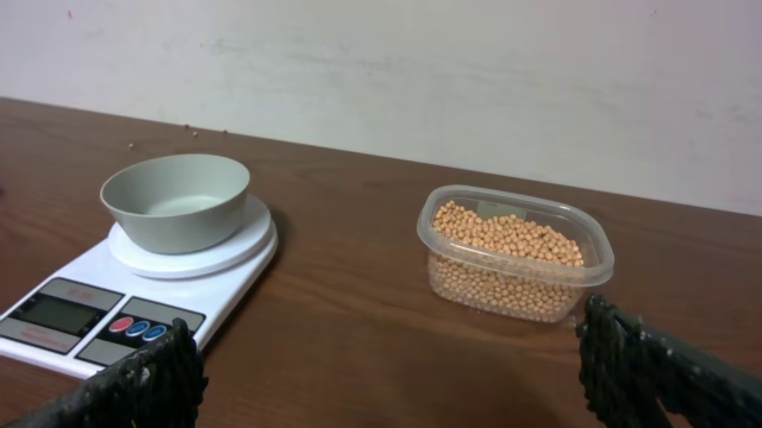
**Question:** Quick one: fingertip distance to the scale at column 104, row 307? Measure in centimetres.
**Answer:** 29.1 cm

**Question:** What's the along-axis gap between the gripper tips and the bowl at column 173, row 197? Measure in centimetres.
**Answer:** 28.3 cm

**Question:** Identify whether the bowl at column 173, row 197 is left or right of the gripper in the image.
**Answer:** left

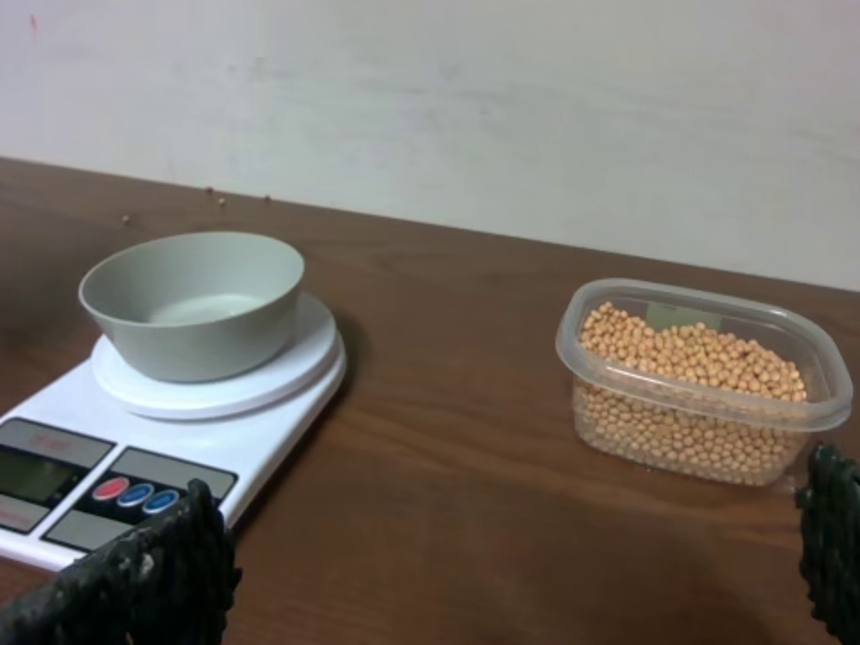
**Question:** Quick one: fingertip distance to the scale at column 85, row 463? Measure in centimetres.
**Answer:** 29.0 cm

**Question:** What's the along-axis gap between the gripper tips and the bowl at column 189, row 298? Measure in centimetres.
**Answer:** 28.3 cm

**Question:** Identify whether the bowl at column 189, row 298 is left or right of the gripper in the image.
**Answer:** left

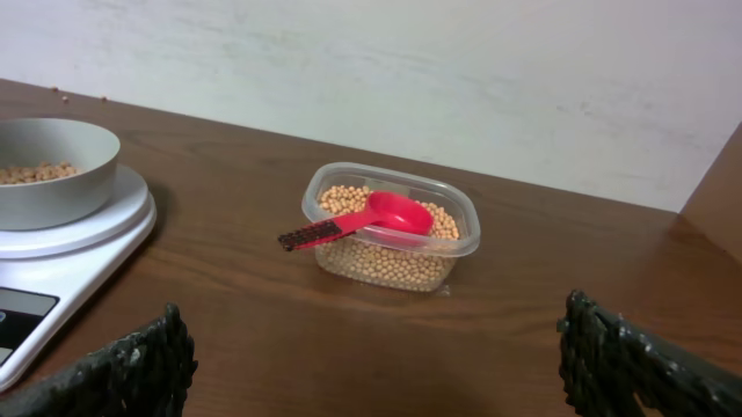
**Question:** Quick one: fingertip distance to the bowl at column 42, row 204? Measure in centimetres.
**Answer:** 28.1 cm

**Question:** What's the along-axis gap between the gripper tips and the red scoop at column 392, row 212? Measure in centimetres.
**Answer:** 24.5 cm

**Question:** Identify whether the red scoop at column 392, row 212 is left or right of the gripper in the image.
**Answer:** right

